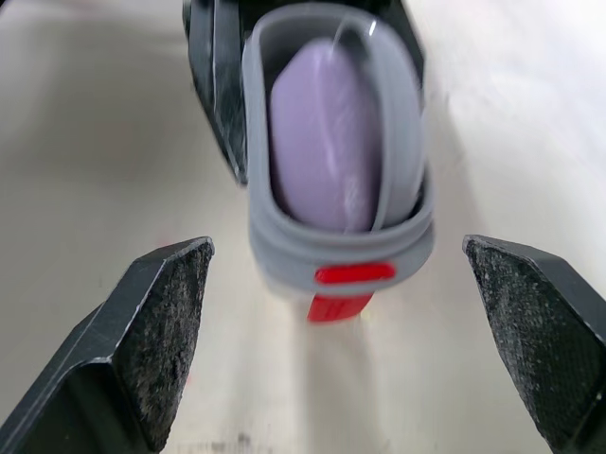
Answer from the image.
- Which is the more faraway one, the spot at <346, 147> or the spot at <220, 142>?
- The spot at <220, 142>.
- What's the depth of the spot at <261, 199> in this frame? No need to be exact. Don't use digits.
- Three inches.
- Along the viewing direction, how far away is the spot at <197, 44>? No need to be exact. Don't use digits.
- Four inches.
- Depth estimate for the spot at <501, 226>, please. No need to be exact. Don't use digits.
- Seven inches.
- Is the spot at <543, 302> more distant from the camera than 5 inches?
- No.
- In three-dimensional space, how far apart are the spot at <543, 302> and the spot at <220, 142>? No need to be exact. Don't use digits.
- Three inches.
- How far is the spot at <250, 90> from where the picture was taken? No need to be exact. Don't use digits.
- Three inches.
